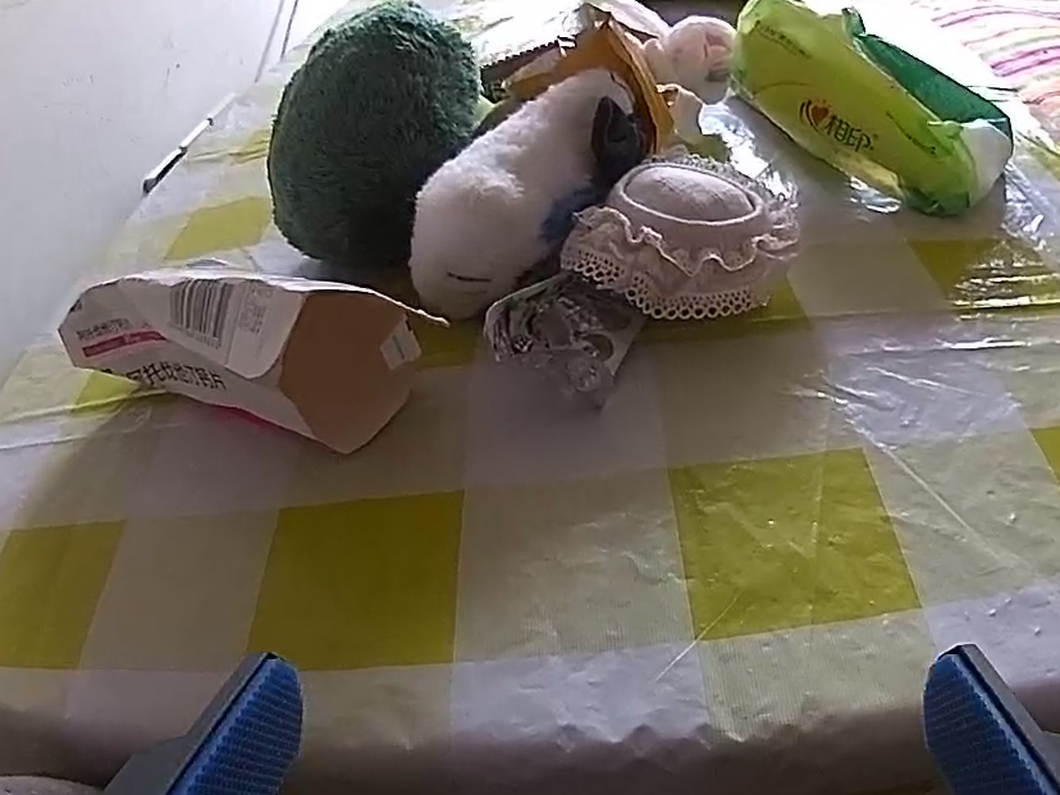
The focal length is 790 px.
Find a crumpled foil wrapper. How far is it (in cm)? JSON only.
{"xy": [562, 338], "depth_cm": 24.3}
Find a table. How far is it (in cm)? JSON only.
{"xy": [735, 530], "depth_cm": 20.2}
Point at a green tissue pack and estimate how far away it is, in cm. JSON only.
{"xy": [869, 114], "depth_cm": 29.9}
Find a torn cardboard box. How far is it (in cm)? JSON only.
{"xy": [248, 357], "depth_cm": 17.6}
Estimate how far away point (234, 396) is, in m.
0.232
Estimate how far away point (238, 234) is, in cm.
34.7
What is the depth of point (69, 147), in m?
0.570
